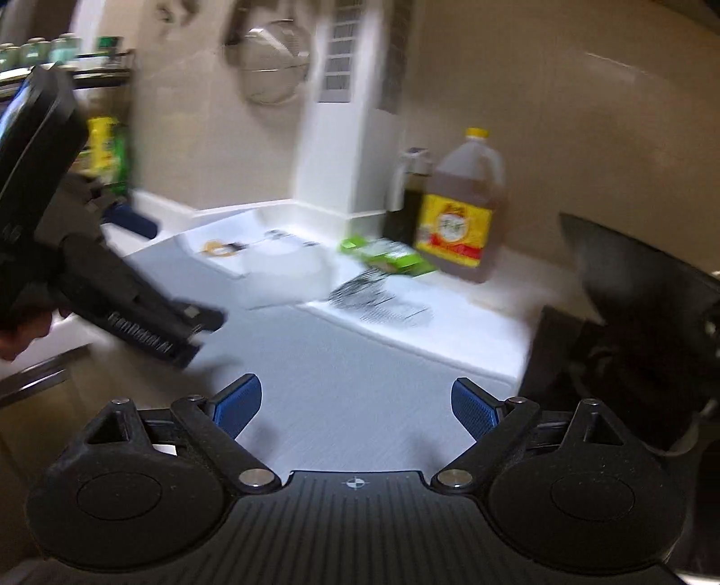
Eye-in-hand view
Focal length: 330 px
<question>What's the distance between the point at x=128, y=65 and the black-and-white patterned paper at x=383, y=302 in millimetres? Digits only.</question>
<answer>801</answer>
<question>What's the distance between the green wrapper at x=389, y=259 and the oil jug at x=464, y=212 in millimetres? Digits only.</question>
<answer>170</answer>
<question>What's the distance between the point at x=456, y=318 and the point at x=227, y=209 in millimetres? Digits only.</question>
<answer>415</answer>
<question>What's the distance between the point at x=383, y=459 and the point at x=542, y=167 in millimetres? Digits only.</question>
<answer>562</answer>
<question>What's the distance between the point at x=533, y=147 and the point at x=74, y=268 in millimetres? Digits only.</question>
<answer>650</answer>
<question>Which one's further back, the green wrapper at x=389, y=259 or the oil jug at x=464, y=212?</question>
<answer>oil jug</answer>
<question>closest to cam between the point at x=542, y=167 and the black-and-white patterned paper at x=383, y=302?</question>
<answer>black-and-white patterned paper at x=383, y=302</answer>
